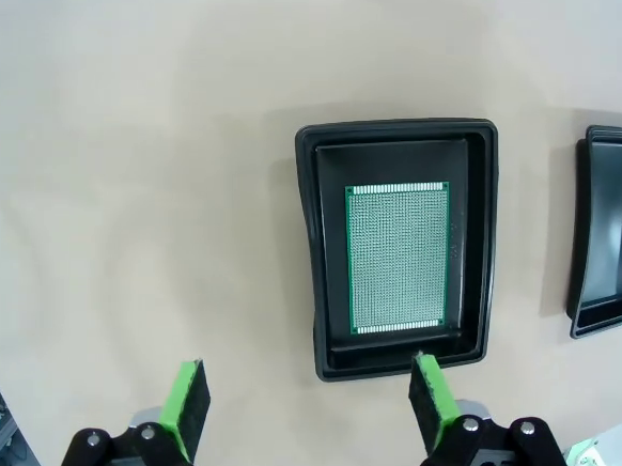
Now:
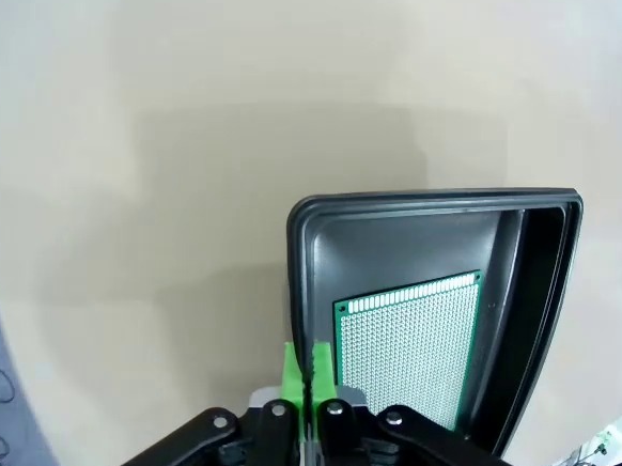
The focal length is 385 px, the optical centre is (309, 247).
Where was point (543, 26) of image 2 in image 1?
[239, 52]
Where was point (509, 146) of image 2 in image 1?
[199, 181]
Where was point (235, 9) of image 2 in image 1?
[16, 139]
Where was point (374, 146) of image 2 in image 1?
[89, 204]
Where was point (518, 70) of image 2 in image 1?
[203, 110]
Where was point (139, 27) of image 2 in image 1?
out of view
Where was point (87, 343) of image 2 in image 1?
out of view
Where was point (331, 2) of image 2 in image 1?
[55, 118]
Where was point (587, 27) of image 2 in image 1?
[323, 20]
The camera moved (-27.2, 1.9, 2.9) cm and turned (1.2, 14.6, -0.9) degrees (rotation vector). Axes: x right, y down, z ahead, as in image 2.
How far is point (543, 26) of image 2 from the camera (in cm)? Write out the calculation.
Match in image 1: (239, 52)
Lens distortion: too large to triangulate
Depth: about 20.1 cm
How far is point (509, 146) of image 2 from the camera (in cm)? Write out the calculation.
Match in image 1: (199, 181)
Lens distortion: too large to triangulate
Depth: about 21.5 cm
